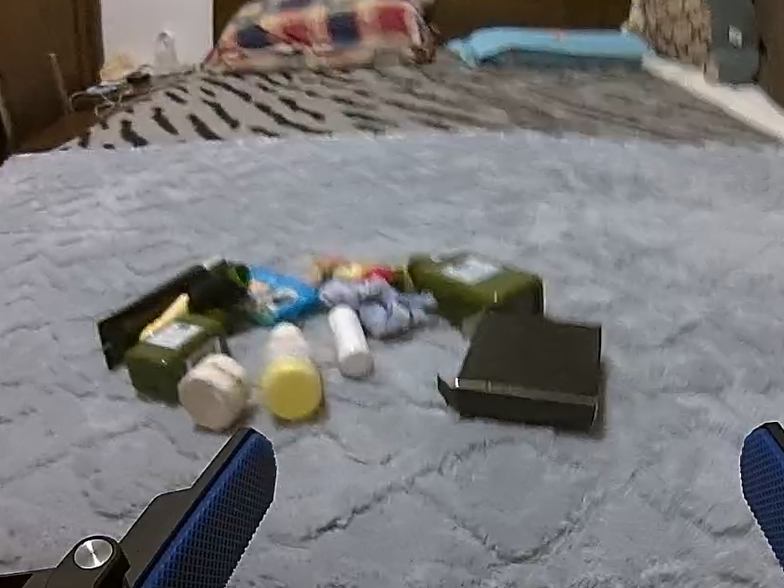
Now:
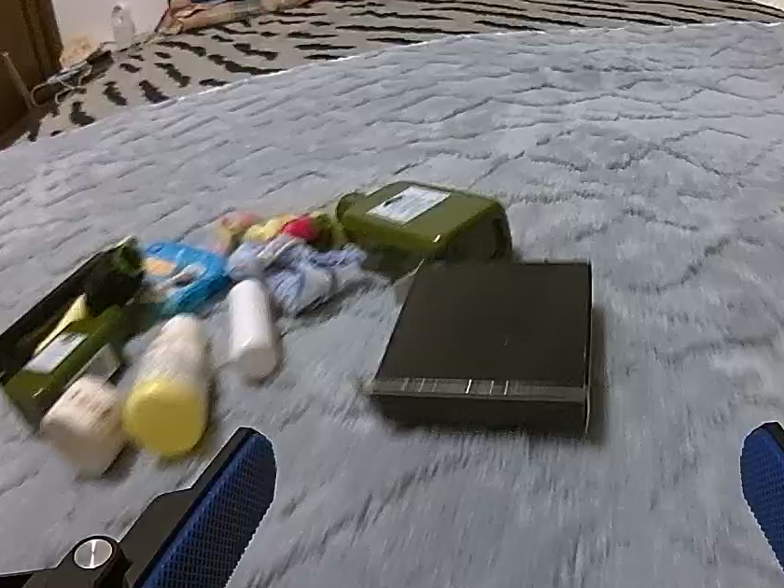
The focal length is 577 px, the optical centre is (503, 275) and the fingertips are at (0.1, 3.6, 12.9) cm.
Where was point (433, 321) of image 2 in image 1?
[498, 347]
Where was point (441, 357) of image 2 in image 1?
[505, 370]
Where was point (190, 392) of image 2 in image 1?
[317, 374]
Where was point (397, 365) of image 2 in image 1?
[474, 371]
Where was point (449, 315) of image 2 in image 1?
[510, 344]
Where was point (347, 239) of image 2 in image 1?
[418, 289]
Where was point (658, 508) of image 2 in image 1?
[635, 479]
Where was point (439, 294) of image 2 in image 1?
[500, 331]
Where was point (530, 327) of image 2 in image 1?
[566, 357]
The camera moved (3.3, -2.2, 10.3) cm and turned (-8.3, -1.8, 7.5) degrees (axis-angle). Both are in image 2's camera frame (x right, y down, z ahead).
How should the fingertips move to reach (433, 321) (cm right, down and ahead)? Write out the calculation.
Match in image 1: (498, 347)
Lens distortion: small
With the camera's turn undone = (498, 347) rotated by (8.3, 1.8, -7.5) degrees = (520, 262)
Parallax in x = 520 - 433 = 87 px
Pixels from centre = 520 - 503 = 17 px
Depth = (focal length · move right - pixels from centre · move ahead) / parallax = (577 · 3.3 - 17 · 10.3) / 87 = (1904.1 - 175.1) / 87 = 1729 / 87 = 19.9 cm
Right of the camera = (x - centre x) · depth / focal length = (433 - 503) · 19.9 / 577 = -2.4 cm
Down from the camera = (y - centre y) · depth / focal length = (321 - 275) · 19.9 / 577 = 1.6 cm
From the fingertips = (right, down, depth) - fingertips = (-2.4, 1.6, 19.9) - (0.1, 3.6, 12.9) = (-2.5, -2.0, 7.0) cm
If I closed now, would that point be between the fingertips? no
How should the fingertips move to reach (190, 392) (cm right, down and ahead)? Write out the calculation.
Match in image 1: (317, 374)
Lens distortion: too large to triangulate
Estimated depth ≈ 18.5 cm
Right of the camera ≈ -11.4 cm
Down from the camera ≈ 4.3 cm
From the fingertips = (right, down, depth) - fingertips = (-11.4, 4.3, 18.5) - (0.1, 3.6, 12.9) = (-11.5, 0.7, 5.6) cm
If I closed now, would that point be between the fingertips? no
